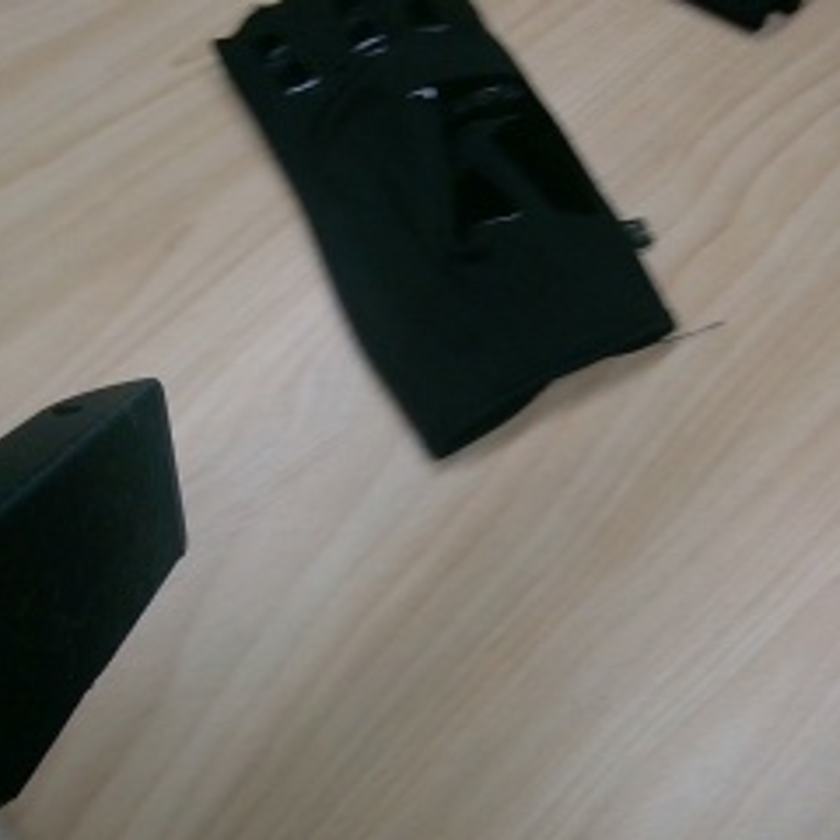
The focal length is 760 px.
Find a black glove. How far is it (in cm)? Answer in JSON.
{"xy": [495, 288], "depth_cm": 23.7}
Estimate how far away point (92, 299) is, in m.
0.244
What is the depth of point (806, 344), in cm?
25.3
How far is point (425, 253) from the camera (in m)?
0.240
